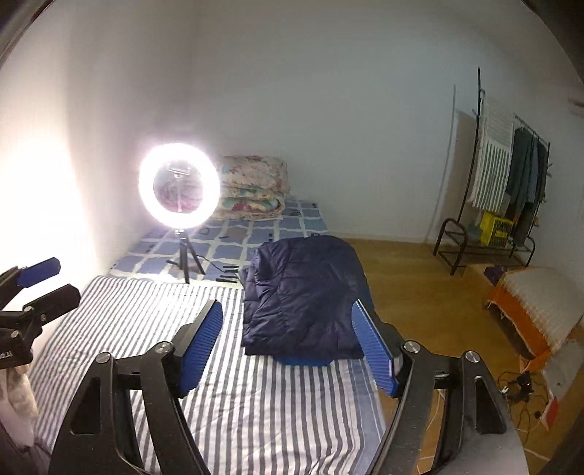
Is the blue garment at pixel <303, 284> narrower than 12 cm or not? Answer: No.
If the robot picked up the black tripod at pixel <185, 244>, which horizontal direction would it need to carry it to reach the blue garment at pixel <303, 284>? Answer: Right.
